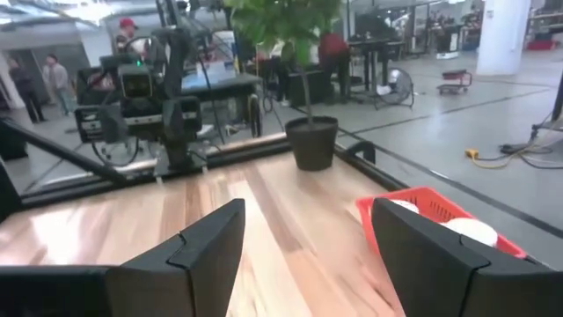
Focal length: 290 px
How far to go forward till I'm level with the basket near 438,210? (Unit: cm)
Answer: about 24.6 centimeters
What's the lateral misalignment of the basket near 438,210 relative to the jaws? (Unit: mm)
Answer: right by 202 millimeters
